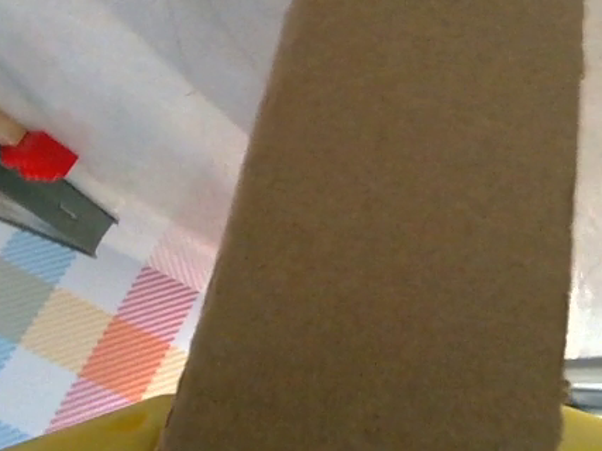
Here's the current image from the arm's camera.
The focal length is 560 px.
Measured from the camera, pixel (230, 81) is 9 in away.
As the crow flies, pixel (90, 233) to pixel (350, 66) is 20 in.
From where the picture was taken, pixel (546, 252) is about 2 in away.
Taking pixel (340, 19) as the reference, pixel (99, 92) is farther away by 9 in.
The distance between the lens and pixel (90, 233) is 21 in.
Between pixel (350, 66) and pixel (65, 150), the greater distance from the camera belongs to pixel (65, 150).
